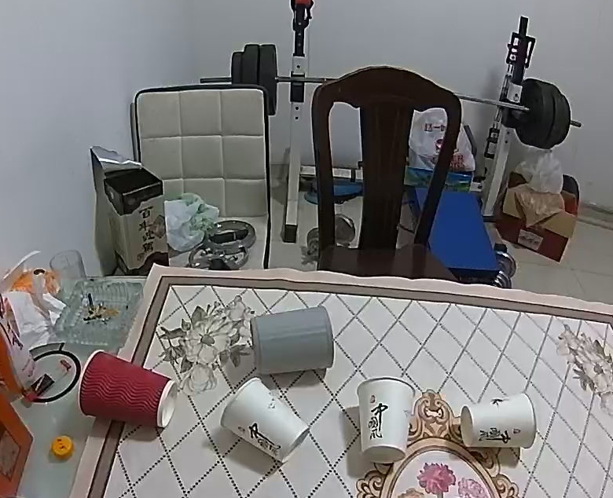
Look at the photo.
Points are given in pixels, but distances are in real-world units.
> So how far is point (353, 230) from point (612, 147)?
1.85 metres
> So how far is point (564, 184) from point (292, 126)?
1.45 metres
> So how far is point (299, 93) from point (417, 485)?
1.87 metres
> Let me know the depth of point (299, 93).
2.10 metres
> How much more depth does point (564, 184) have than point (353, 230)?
0.53 metres
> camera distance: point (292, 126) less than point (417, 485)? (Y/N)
N
